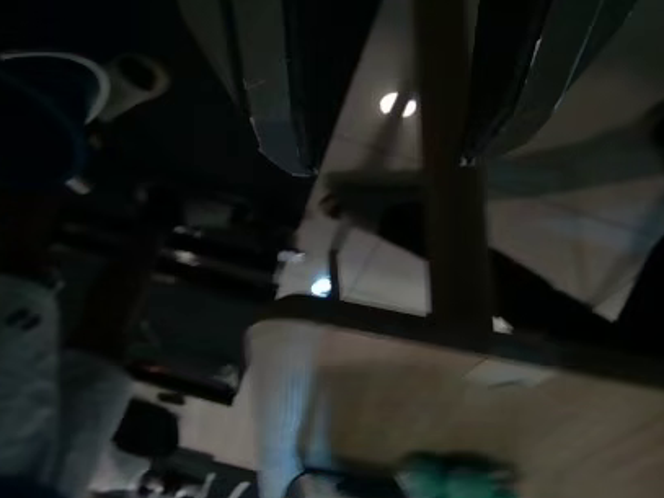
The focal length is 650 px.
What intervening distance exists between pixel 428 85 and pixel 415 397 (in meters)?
0.28

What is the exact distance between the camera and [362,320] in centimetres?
29.2

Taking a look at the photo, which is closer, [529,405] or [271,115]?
[271,115]

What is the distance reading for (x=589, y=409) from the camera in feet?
1.13

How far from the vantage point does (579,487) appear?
1.524ft

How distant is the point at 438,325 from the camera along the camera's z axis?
12.00 inches

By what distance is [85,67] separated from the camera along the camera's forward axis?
981 millimetres

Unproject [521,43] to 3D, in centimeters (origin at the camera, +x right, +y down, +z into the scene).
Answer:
(2.2, -2.4, 7.6)

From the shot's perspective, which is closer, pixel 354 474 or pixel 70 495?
pixel 354 474

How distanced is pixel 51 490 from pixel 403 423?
2.545ft

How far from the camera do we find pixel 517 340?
30.9cm

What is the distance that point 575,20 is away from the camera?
7.2 cm

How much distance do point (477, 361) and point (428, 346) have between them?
27mm

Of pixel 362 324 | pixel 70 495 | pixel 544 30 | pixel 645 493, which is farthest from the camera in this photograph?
pixel 70 495

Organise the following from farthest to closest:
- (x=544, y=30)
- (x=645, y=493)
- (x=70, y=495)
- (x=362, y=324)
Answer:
(x=70, y=495)
(x=645, y=493)
(x=362, y=324)
(x=544, y=30)

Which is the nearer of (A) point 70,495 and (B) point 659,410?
(B) point 659,410

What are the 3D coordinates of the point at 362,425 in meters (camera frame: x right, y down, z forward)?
(0.019, 0.109, 0.405)

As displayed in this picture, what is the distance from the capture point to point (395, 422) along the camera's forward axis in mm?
395

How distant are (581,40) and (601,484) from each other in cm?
45.1

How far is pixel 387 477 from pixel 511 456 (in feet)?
0.42

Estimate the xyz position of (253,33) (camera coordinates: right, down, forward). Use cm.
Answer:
(-0.9, -2.4, 7.4)

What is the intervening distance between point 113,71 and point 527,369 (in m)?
1.02

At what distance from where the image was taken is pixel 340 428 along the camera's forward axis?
417mm
